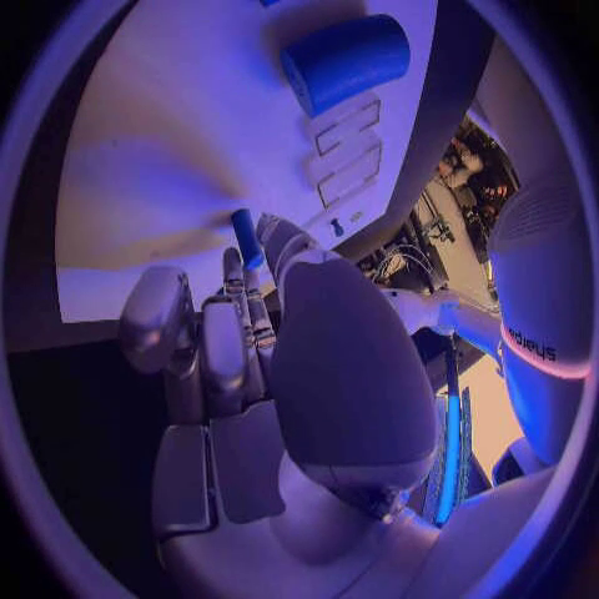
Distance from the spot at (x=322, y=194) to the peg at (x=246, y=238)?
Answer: 7.8 centimeters
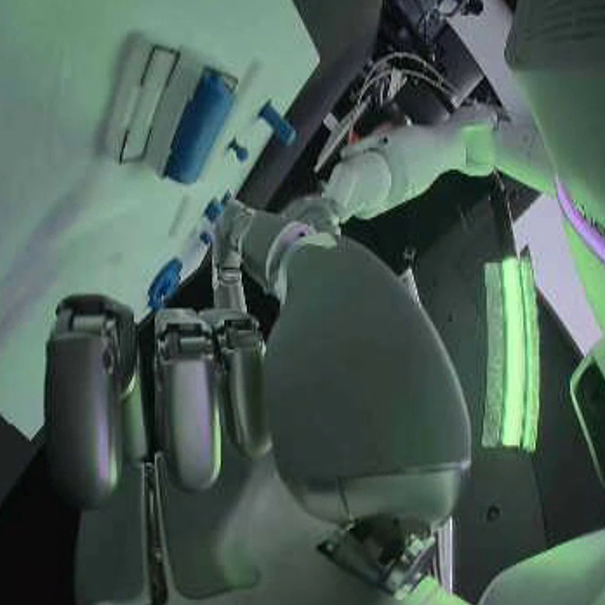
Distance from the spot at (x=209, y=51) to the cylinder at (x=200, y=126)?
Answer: 4.3 centimeters
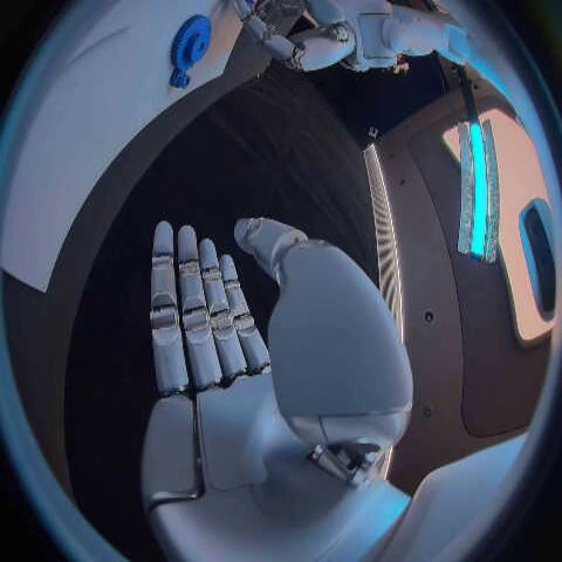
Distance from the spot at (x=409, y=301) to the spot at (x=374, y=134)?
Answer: 255.5 centimeters
